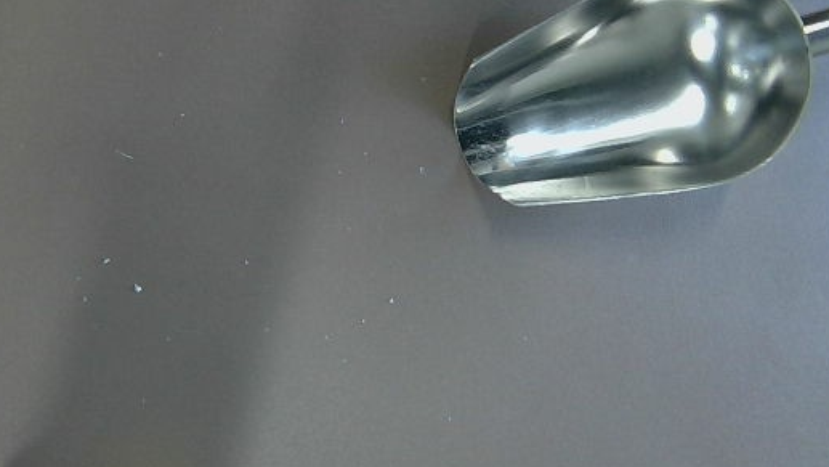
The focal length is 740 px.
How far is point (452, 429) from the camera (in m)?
0.344
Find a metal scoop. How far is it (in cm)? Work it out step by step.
Location: (635, 89)
Edge pixels: (455, 100), (811, 64)
Size in pixels = sqrt((811 - 455)**2 + (100 - 64)**2) = 358 px
True size ~ 15.1 cm
Depth = focal length * true size / size in pixels = 740 * 15.1 / 358 = 31.2 cm
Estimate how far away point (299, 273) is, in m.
0.344
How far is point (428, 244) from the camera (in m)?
0.346
